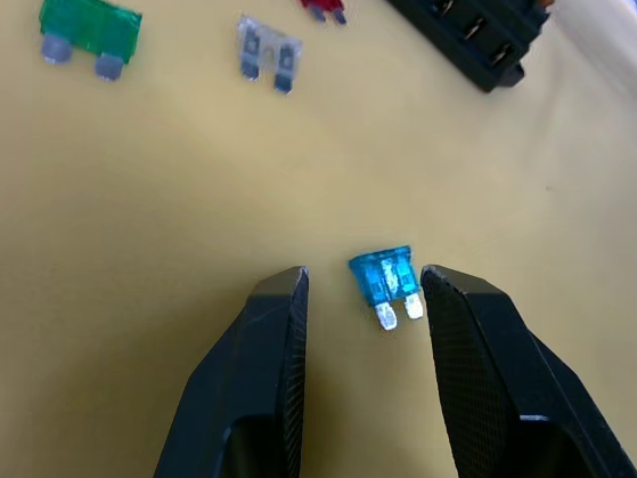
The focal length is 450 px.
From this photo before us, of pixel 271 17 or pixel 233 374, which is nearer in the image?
pixel 233 374

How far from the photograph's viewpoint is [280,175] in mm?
117

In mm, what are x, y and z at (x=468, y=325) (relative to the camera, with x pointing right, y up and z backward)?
(24, -14, -71)

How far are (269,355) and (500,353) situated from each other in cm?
3.3

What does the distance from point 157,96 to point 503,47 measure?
142mm

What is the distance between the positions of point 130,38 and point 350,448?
0.10 metres

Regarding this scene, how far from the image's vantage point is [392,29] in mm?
179

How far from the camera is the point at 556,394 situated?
2.37 inches

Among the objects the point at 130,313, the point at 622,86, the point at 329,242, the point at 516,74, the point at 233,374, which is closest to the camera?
the point at 233,374

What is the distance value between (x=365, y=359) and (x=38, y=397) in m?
0.07

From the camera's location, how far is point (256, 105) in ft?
0.40

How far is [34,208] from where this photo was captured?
86 mm

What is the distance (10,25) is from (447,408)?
121mm

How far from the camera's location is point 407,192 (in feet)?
0.46

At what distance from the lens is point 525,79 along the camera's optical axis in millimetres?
223

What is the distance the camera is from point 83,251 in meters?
0.09

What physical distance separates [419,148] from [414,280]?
0.06 meters

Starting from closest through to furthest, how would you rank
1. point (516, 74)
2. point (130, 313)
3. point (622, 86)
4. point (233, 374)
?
point (233, 374) → point (130, 313) → point (516, 74) → point (622, 86)

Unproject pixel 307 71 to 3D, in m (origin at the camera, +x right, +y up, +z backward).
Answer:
(-0.004, 0.052, -0.140)

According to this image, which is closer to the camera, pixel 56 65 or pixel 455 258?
pixel 56 65

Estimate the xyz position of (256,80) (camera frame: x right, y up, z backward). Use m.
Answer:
(-0.017, 0.045, -0.127)

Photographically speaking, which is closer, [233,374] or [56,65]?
[233,374]

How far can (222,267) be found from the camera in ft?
0.32
